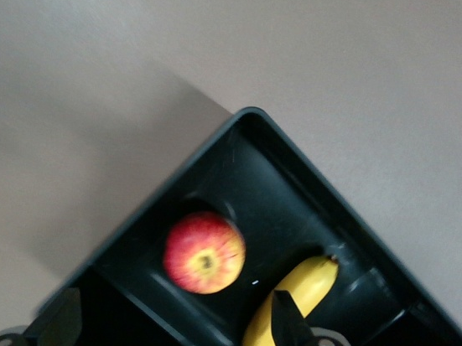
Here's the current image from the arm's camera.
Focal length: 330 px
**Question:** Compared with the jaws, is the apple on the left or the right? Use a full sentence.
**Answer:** The side of the gripper that the apple is on is the right.

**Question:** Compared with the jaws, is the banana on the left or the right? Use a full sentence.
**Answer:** The side of the gripper that the banana is on is the right.

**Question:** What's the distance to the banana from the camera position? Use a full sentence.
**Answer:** The camera sees the banana at a depth of 32.3 cm.

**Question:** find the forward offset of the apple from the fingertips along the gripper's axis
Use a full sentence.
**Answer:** The approach-axis offset between the TCP and the apple is 11.5 cm.

